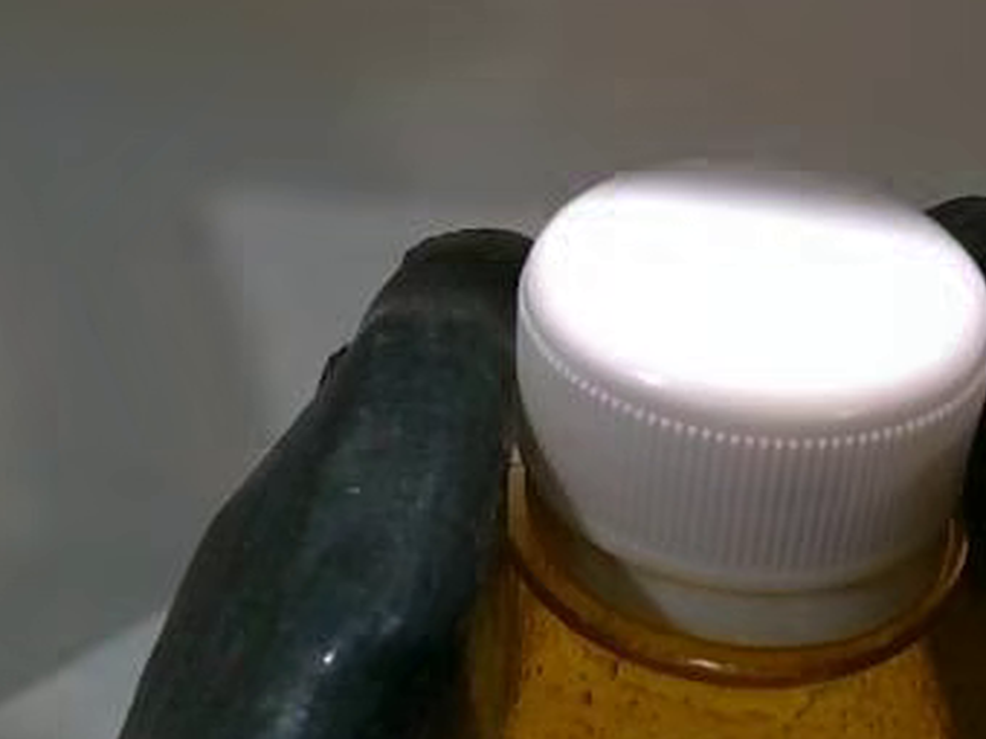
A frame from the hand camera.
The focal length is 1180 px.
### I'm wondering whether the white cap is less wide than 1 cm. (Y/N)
N

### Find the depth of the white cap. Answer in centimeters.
Around 6.2 cm

